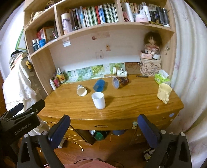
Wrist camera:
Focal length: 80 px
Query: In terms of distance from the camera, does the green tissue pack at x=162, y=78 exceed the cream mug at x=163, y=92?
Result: yes
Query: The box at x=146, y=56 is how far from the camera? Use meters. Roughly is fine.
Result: roughly 0.61 meters
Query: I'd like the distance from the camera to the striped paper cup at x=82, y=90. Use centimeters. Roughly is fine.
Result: roughly 59 centimeters
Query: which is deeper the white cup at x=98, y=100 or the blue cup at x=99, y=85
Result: the blue cup
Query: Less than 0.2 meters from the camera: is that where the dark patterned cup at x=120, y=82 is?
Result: no
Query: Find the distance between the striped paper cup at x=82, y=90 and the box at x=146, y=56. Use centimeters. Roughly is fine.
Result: roughly 61 centimeters
